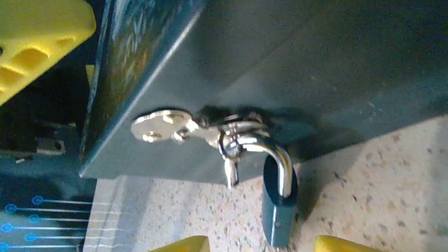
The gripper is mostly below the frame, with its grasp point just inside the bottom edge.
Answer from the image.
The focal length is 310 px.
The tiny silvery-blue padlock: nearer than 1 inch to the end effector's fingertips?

Yes

